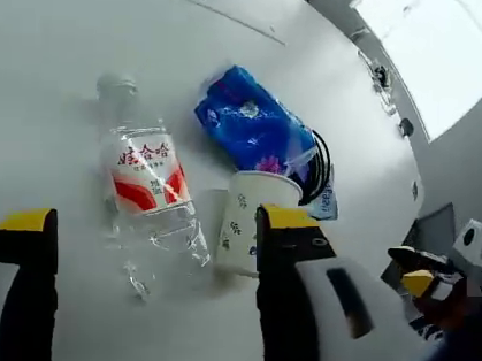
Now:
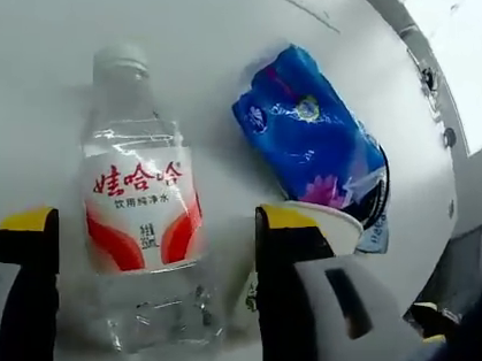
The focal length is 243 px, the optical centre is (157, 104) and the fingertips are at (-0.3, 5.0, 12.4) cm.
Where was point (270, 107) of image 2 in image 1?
[222, 109]
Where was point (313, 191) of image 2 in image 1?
[260, 168]
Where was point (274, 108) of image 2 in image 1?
[224, 110]
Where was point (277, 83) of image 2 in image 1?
[226, 92]
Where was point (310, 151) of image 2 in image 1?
[254, 138]
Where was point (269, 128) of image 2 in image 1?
[222, 123]
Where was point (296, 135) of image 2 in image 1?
[242, 127]
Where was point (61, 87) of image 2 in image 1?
[58, 101]
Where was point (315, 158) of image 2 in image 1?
[259, 143]
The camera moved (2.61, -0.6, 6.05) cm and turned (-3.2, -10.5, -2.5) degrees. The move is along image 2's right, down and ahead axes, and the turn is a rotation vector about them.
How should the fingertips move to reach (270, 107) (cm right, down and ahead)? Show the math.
Same point in image 1: (222, 109)
Lens distortion: small
With the camera's turn undone = (222, 109) rotated by (3.2, 10.5, 2.5) degrees = (273, 99)
Shift in y = 99 - 107 = -8 px, too small to triangulate
Estimated depth ≈ 14.7 cm
Right of the camera ≈ 7.4 cm
Down from the camera ≈ 0.2 cm
From the fingertips = (right, down, depth) - fingertips = (7.4, 0.2, 14.7) - (-0.3, 5.0, 12.4) = (7.7, -4.8, 2.3) cm
Would the fingertips close on that exact spot? no
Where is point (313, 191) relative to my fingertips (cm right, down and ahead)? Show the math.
Same point in image 1: (260, 168)
Lens distortion: too large to triangulate
Estimated depth ≈ 13.9 cm
Right of the camera ≈ 11.1 cm
Down from the camera ≈ 6.2 cm
From the fingertips = (right, down, depth) - fingertips = (11.1, 6.2, 13.9) - (-0.3, 5.0, 12.4) = (11.4, 1.2, 1.5) cm
Would the fingertips close on that exact spot? no
